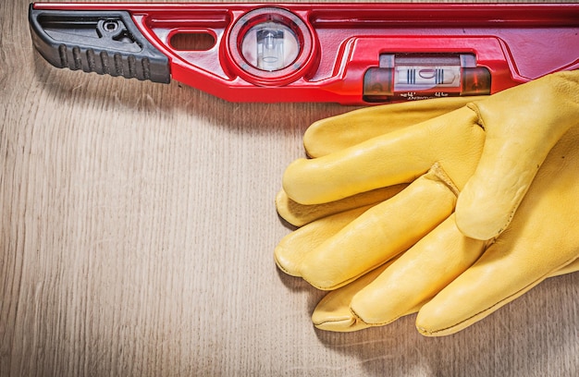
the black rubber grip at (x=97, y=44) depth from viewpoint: 60.6 centimetres
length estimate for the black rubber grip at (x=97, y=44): 8.6 centimetres
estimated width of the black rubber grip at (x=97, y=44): 3.7 centimetres
